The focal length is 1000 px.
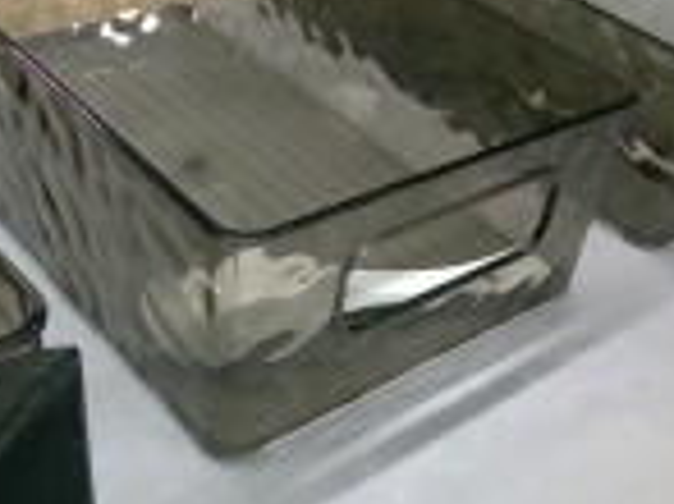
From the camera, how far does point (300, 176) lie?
1.264 ft

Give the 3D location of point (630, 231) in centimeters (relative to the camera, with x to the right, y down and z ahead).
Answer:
(11.2, -0.8, 37.7)

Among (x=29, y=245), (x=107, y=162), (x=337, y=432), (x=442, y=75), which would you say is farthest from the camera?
(x=442, y=75)

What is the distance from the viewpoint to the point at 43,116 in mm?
285

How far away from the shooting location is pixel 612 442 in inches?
11.40

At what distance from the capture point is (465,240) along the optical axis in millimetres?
349

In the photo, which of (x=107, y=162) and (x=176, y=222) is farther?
(x=107, y=162)

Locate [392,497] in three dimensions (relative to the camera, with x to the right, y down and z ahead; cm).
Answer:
(1.5, 6.6, 26.5)

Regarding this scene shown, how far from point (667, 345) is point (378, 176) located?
0.129 m

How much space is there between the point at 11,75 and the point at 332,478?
0.147 metres

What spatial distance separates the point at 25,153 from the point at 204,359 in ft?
0.321

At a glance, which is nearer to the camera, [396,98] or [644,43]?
[644,43]

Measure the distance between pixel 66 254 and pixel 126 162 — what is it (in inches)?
2.60

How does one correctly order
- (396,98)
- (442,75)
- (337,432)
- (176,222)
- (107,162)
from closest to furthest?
(176,222), (107,162), (337,432), (442,75), (396,98)

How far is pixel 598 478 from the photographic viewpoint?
0.277 m

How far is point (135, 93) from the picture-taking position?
1.388 ft

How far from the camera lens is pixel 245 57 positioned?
0.459 metres

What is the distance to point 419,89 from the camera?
384mm

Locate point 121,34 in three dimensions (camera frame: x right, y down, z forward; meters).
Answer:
(-0.097, -0.098, 0.465)

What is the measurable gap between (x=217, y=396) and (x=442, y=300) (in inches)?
2.95

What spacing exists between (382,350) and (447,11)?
13.8 centimetres

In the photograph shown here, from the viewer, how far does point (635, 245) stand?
0.374 meters

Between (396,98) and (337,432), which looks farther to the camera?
(396,98)
